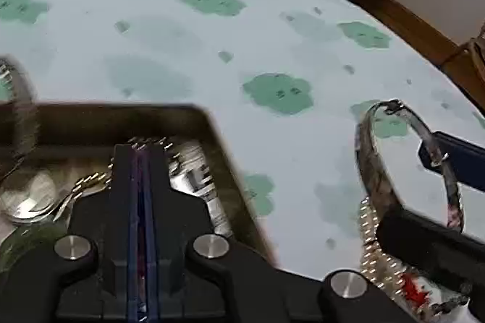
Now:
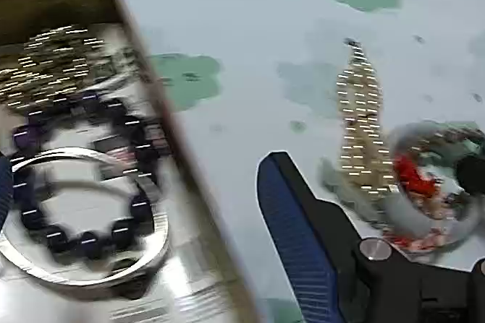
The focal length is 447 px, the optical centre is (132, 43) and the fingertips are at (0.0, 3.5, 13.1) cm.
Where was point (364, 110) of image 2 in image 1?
[379, 232]
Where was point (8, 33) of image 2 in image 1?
[95, 135]
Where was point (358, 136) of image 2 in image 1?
[374, 254]
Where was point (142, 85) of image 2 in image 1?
[220, 203]
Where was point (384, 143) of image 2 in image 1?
[395, 261]
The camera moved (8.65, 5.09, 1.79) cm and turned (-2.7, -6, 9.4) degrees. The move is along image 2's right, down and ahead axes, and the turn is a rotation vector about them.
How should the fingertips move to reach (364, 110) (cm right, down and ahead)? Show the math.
Match in image 1: (379, 232)
Lens distortion: too large to triangulate
Depth by eye: about 22.3 cm
Right of the camera: about 12.9 cm
Down from the camera: about 3.8 cm
From the fingertips = (right, down, depth) - fingertips = (12.9, 3.8, 22.3) - (0.0, 3.5, 13.1) = (12.9, 0.3, 9.2) cm
Would the fingertips close on that exact spot? no
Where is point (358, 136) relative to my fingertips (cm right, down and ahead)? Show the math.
Match in image 1: (374, 254)
Lens distortion: too large to triangulate
Depth by eye: about 20.6 cm
Right of the camera: about 11.7 cm
Down from the camera: about 4.8 cm
From the fingertips = (right, down, depth) - fingertips = (11.7, 4.8, 20.6) - (0.0, 3.5, 13.1) = (11.7, 1.3, 7.5) cm
Would the fingertips close on that exact spot? no
